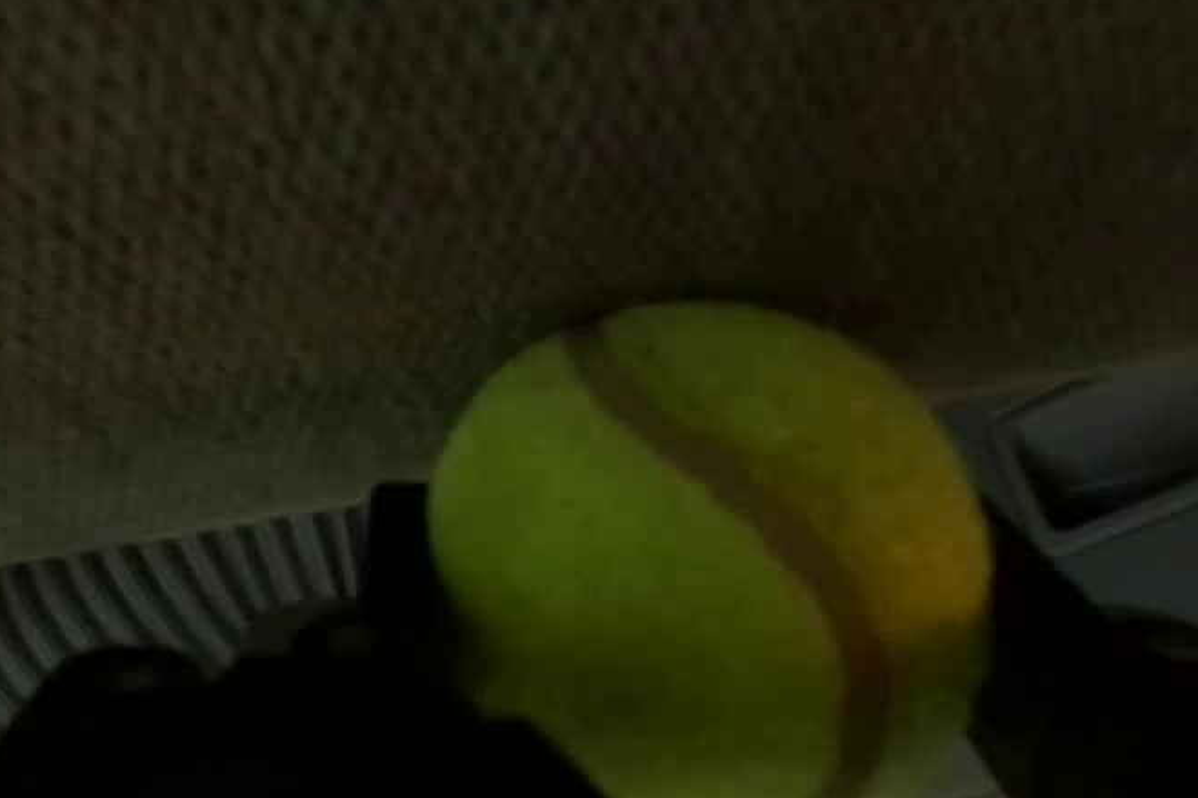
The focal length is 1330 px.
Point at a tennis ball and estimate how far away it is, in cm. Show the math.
Position in the image: (709, 535)
Opposite edges: (484, 383), (948, 743)
Apparent size = sqrt((948 - 484)**2 + (743 - 383)**2) = 587 px
Real size ~ 6.0 cm
Depth = focal length * real size / apparent size = 1330 * 6.0 / 587 = 13.6 cm
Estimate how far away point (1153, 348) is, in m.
0.180
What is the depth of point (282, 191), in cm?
12.2
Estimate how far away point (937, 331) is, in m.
0.164
